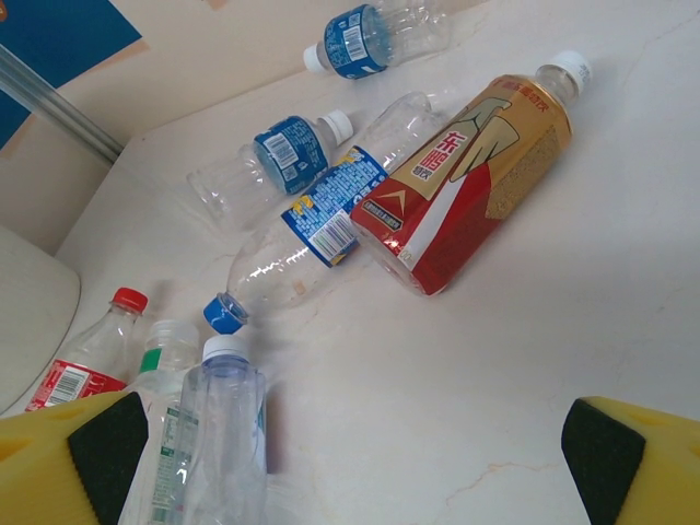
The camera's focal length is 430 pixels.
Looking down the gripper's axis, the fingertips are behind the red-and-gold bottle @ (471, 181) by 172 mm.
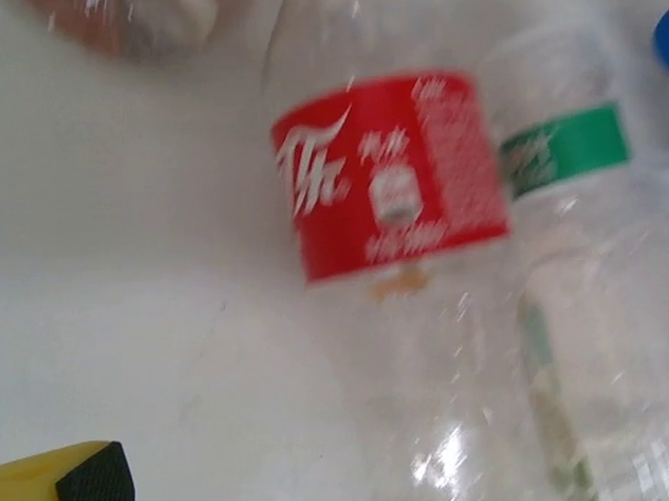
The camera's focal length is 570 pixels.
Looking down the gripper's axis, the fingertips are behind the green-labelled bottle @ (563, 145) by 94 mm.
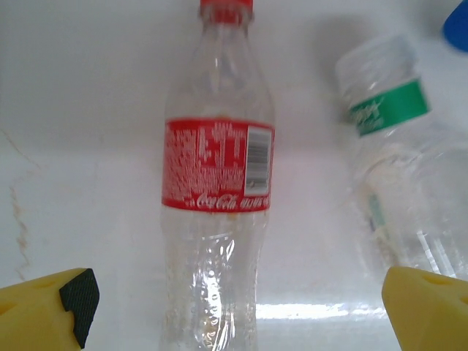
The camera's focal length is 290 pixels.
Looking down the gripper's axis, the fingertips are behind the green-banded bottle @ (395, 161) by 111 mm.
